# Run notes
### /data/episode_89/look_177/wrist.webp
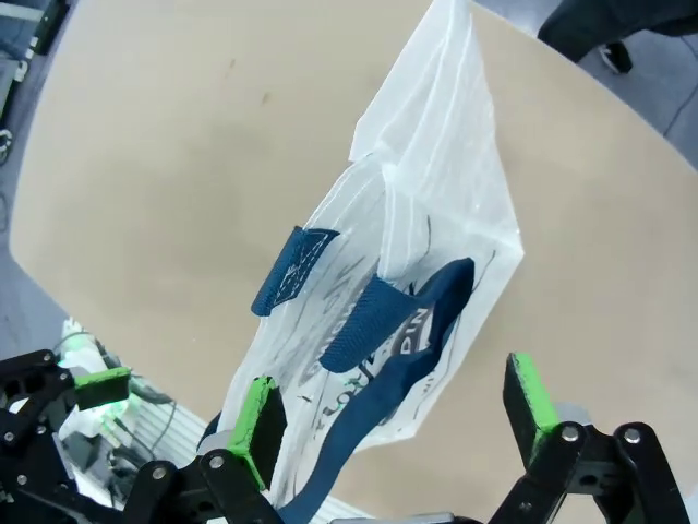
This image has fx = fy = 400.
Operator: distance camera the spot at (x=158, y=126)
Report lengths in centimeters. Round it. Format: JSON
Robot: {"answer_cm": 40}
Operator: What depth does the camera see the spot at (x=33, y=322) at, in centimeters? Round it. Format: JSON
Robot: {"answer_cm": 179}
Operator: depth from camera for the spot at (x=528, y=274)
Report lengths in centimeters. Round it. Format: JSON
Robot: {"answer_cm": 37}
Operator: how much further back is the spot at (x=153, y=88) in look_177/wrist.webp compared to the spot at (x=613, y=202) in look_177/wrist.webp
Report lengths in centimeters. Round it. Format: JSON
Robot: {"answer_cm": 6}
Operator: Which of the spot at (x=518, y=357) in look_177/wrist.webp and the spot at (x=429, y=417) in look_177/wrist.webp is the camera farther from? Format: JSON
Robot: {"answer": "spot at (x=429, y=417) in look_177/wrist.webp"}
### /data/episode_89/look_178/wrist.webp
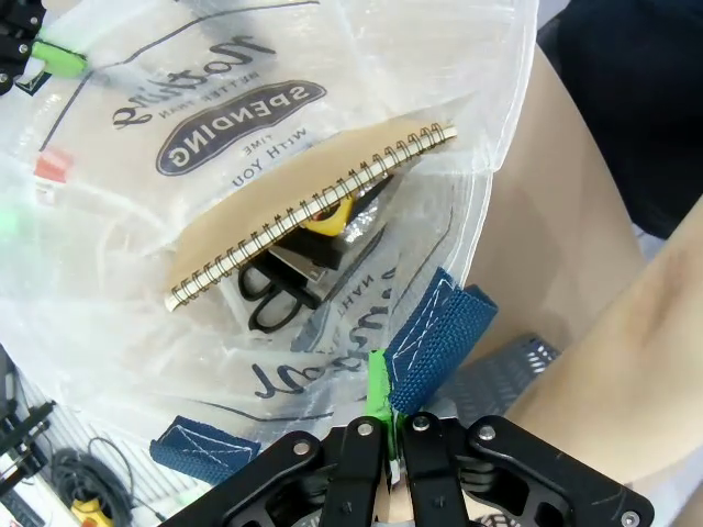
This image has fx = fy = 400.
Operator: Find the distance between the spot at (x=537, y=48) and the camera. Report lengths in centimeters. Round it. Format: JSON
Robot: {"answer_cm": 33}
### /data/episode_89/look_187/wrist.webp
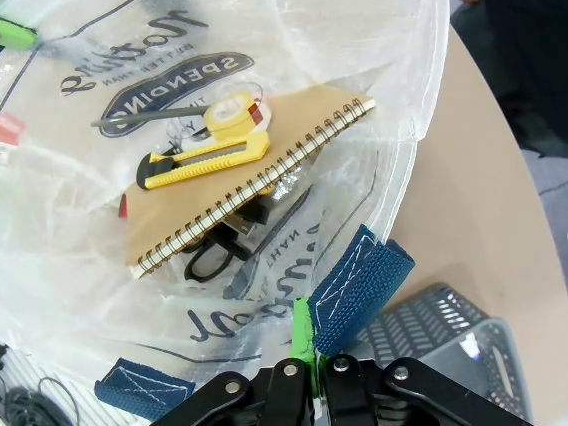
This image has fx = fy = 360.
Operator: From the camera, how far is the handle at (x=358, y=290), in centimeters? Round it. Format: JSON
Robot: {"answer_cm": 12}
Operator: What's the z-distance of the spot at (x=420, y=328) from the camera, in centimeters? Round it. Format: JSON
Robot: {"answer_cm": 32}
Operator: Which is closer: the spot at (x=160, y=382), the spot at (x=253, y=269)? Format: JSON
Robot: {"answer": "spot at (x=160, y=382)"}
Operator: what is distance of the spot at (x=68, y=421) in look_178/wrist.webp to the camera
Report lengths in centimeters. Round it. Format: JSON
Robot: {"answer_cm": 65}
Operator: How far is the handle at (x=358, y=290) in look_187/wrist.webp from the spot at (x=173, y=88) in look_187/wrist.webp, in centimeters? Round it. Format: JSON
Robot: {"answer_cm": 24}
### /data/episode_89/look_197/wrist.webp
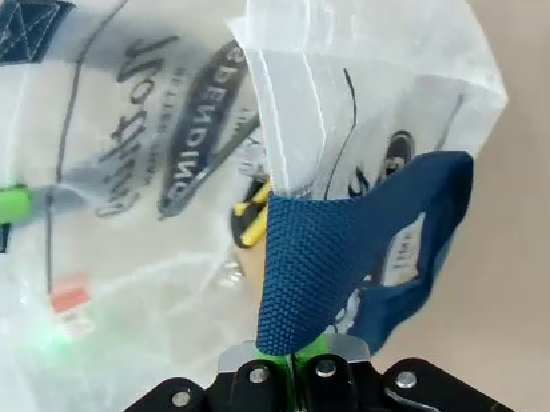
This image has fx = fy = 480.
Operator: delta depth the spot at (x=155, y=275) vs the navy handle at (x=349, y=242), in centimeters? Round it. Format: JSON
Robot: {"answer_cm": 25}
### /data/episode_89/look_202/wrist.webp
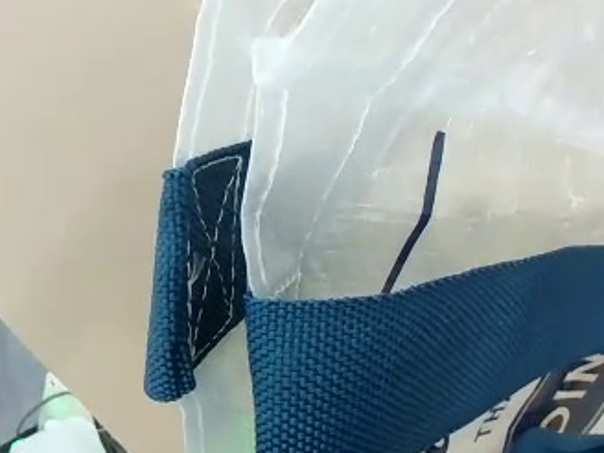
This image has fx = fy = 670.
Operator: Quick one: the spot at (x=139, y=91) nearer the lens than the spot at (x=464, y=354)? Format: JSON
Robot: {"answer": false}
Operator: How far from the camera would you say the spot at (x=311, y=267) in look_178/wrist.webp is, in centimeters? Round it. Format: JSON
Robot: {"answer_cm": 37}
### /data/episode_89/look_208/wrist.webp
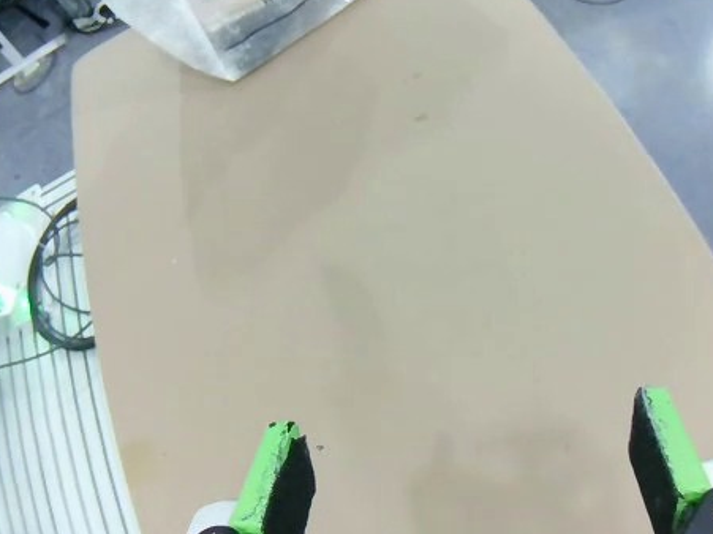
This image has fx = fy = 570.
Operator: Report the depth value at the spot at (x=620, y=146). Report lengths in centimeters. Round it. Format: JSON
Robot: {"answer_cm": 52}
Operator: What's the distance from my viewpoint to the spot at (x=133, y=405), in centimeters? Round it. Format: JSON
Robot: {"answer_cm": 53}
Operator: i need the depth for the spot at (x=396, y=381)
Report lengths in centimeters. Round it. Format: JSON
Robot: {"answer_cm": 48}
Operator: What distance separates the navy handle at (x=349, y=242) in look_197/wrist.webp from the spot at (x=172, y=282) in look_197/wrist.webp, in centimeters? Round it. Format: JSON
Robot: {"answer_cm": 28}
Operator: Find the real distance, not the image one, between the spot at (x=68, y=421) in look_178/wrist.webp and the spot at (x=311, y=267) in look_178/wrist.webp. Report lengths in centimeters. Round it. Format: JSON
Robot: {"answer_cm": 70}
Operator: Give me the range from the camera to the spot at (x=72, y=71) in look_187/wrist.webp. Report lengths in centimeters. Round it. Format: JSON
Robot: {"answer_cm": 22}
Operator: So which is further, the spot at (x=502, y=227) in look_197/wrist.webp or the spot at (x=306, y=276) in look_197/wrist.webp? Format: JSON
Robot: {"answer": "spot at (x=502, y=227) in look_197/wrist.webp"}
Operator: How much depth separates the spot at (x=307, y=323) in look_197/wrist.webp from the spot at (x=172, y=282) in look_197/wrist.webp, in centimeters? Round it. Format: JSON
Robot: {"answer_cm": 26}
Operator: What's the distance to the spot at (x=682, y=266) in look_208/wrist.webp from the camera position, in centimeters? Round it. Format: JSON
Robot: {"answer_cm": 46}
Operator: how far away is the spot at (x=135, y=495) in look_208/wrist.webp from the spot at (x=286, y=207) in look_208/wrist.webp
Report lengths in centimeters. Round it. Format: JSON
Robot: {"answer_cm": 32}
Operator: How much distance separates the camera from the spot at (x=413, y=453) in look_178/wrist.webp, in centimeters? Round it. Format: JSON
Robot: {"answer_cm": 9}
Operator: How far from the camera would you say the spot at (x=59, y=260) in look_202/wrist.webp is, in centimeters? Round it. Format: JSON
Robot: {"answer_cm": 59}
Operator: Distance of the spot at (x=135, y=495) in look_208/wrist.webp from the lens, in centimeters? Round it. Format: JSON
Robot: {"answer_cm": 49}
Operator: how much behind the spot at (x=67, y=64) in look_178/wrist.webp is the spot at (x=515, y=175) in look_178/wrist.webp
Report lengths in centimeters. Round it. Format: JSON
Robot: {"answer_cm": 20}
